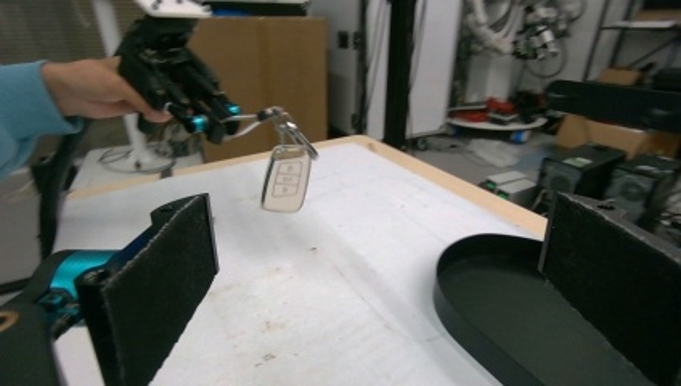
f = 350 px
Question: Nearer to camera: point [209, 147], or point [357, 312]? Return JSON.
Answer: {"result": "point [357, 312]"}

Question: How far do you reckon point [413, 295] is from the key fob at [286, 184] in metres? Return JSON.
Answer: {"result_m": 0.16}

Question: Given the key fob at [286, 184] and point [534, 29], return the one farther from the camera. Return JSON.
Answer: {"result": "point [534, 29]"}

